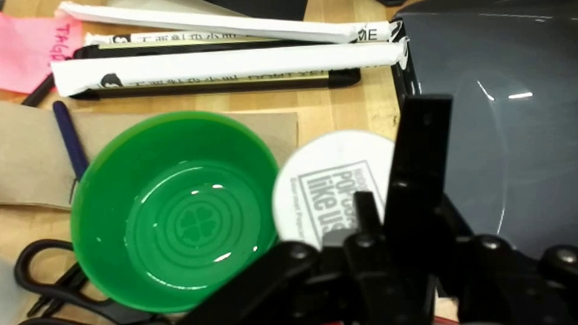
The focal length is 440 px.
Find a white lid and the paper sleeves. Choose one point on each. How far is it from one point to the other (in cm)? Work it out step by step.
White lid: pixel (329, 177), depth ≈ 22.1 cm
Paper sleeves: pixel (227, 67), depth ≈ 32.1 cm
Gap in the image plane ≈ 10.8 cm
Depth gap = 32.1 - 22.1 = 10.0 cm
Distance = sqrt(gap in the image plane^2 + depth gap^2) = sqrt(10.8^2 + 10.0^2) = 14.7 cm
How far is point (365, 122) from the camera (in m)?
0.337
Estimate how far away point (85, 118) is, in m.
0.335
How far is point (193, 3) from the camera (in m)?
0.365
